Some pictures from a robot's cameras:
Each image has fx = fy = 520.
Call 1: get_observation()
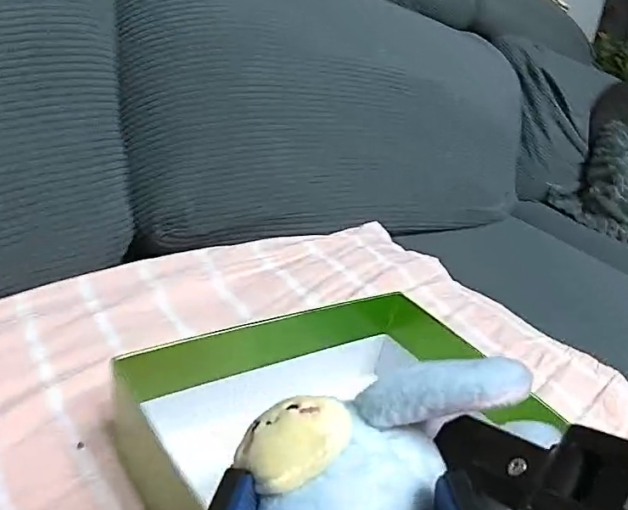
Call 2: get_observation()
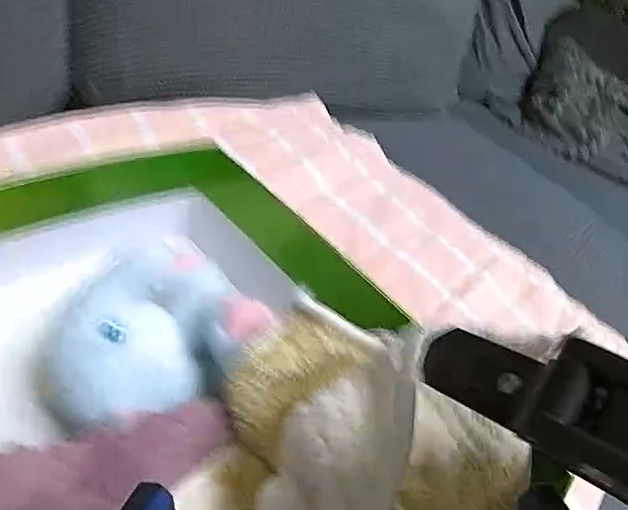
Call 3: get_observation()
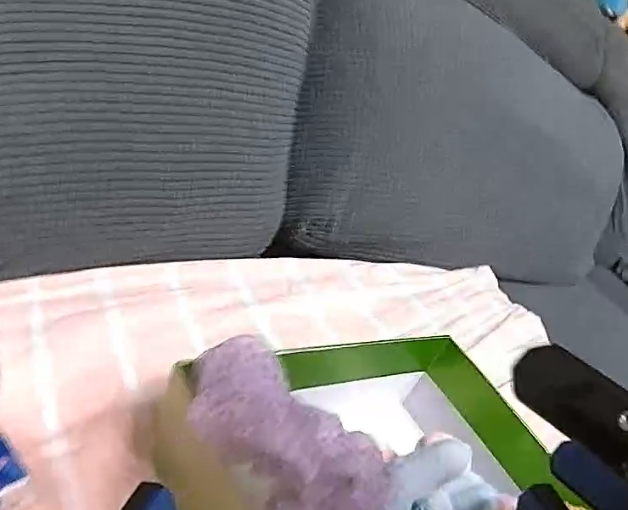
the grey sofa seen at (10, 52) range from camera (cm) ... 26
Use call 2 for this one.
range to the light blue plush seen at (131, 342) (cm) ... 18
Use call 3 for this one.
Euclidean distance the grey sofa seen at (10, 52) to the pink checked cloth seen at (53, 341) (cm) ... 18
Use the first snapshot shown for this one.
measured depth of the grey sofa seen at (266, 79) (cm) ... 51
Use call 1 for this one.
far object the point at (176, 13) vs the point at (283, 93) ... point at (283, 93)
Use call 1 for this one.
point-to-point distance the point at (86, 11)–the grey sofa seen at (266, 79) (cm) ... 19
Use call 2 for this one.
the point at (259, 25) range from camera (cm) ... 50
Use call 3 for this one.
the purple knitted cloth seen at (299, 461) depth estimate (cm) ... 18
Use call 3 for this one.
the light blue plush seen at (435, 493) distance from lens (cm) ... 21
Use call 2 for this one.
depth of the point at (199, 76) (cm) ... 48
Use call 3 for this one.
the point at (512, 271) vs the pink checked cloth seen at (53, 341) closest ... pink checked cloth seen at (53, 341)
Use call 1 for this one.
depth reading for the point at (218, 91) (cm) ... 48
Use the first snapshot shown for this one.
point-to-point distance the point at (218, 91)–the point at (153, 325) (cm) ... 24
